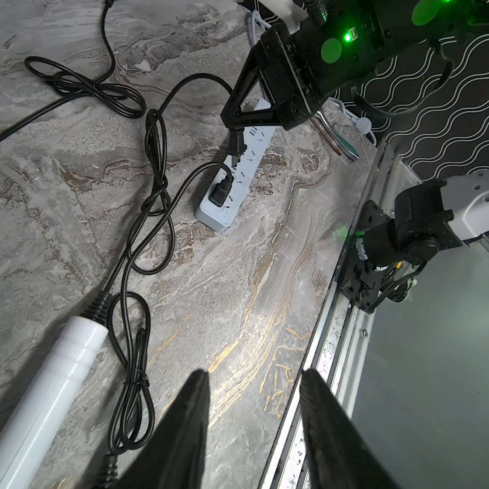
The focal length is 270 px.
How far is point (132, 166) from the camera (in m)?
0.328
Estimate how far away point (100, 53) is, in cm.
36.0
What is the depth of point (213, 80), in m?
0.440
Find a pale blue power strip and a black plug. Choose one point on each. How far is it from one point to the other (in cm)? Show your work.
Pale blue power strip: at (215, 216), depth ≈ 32.7 cm
Black plug: at (220, 192), depth ≈ 32.6 cm
Gap across the image ≈ 2.7 cm
Depth gap = 32.7 - 32.6 = 0.1 cm
Total distance = sqrt(gap across the image^2 + depth gap^2) = sqrt(2.7^2 + 0.1^2) = 2.7 cm
